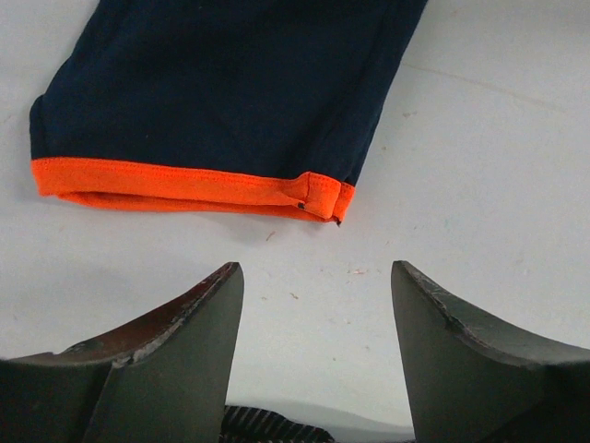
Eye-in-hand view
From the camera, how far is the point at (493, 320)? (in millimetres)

88 mm

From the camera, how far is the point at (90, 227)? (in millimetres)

248 mm

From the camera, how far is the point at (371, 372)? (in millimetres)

222 mm

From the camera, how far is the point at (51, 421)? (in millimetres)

51 mm

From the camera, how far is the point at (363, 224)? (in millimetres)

231 mm

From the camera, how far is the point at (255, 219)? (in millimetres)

238 mm

